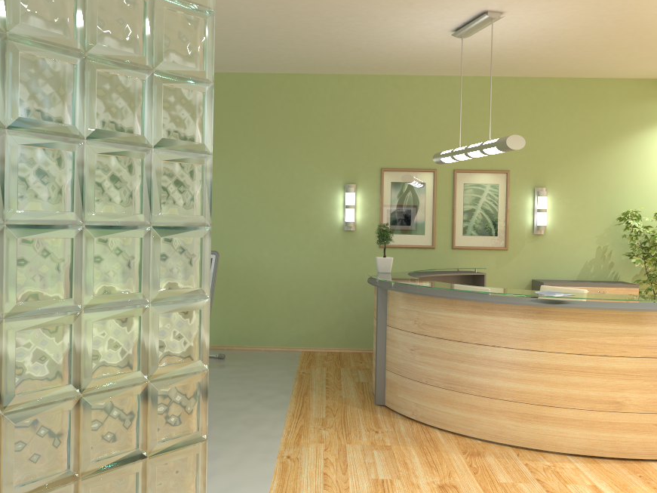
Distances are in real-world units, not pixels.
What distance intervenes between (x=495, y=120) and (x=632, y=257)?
2.34m

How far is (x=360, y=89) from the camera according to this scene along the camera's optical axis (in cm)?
838

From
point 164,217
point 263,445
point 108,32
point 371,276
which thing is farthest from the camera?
point 371,276

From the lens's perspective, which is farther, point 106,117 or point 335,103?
point 335,103

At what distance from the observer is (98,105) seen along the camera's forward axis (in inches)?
62.2

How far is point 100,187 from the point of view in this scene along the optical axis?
1.59 meters

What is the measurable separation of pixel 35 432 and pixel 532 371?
405 cm

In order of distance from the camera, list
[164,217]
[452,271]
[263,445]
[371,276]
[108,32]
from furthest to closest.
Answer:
[452,271] > [371,276] > [263,445] > [164,217] > [108,32]

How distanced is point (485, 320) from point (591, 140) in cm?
437

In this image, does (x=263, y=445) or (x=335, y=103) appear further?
(x=335, y=103)

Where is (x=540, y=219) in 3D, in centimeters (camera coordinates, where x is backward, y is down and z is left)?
(-829, -34, -261)

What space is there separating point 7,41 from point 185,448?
3.65 ft

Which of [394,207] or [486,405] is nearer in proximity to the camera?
[486,405]

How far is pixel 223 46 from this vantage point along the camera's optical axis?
7129 millimetres

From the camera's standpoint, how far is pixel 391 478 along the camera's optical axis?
4314 millimetres

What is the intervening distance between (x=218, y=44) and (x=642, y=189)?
5456 millimetres

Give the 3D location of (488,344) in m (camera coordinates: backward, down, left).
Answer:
(-5.05, 0.73, -1.20)

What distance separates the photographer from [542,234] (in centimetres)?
844

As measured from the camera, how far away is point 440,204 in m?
8.42

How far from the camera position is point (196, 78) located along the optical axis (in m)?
1.80

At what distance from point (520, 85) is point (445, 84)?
0.94m

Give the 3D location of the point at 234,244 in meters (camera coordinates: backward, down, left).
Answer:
(-8.45, -0.02, 1.19)

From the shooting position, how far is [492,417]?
16.5 ft
